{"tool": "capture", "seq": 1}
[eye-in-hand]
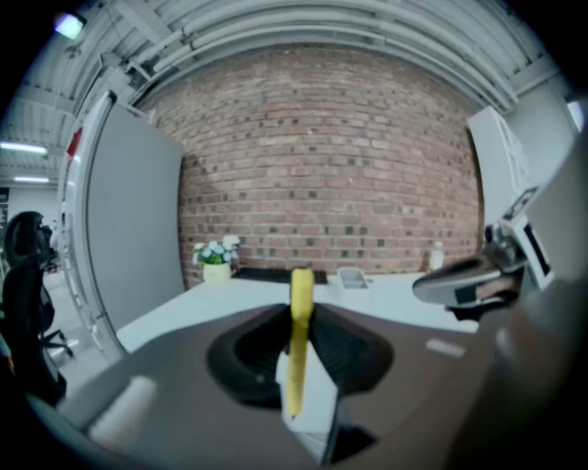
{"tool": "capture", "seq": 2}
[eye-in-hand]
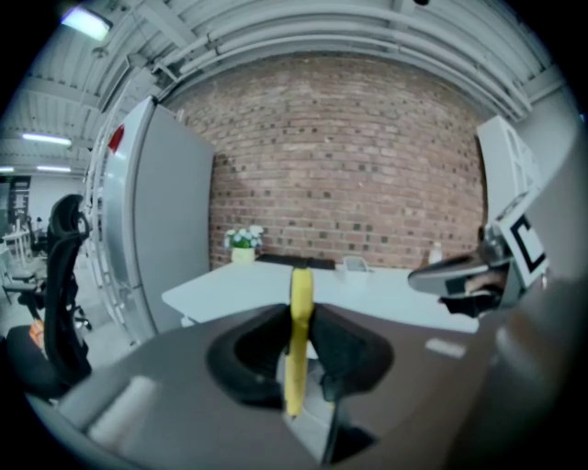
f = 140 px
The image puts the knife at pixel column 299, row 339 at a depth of 9 centimetres.
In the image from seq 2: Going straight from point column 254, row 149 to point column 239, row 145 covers 13 centimetres.
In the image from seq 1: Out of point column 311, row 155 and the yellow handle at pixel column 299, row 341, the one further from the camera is point column 311, row 155.
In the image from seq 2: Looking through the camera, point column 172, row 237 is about 57 centimetres away.
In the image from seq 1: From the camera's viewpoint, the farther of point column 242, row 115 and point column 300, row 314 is point column 242, row 115.
